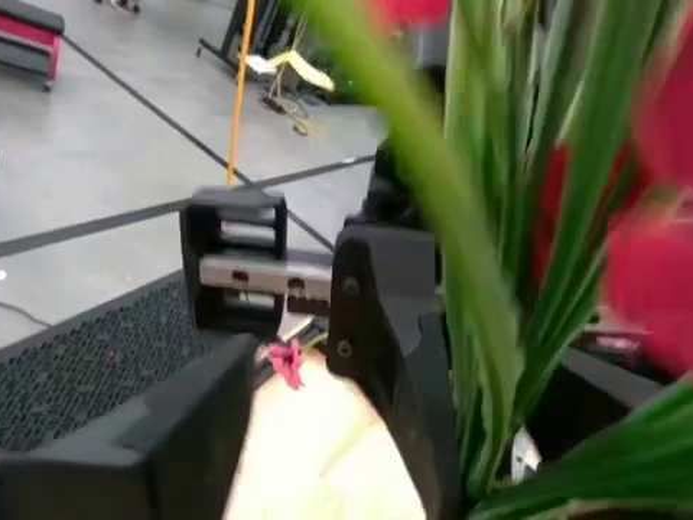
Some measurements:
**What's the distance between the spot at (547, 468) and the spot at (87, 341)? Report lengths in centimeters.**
~87.1cm

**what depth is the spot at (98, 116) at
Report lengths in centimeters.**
~253.2cm

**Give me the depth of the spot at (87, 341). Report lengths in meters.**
~0.800m

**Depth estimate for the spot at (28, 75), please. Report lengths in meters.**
~2.509m

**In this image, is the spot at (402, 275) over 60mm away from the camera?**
Yes

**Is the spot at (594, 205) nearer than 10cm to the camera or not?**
Yes

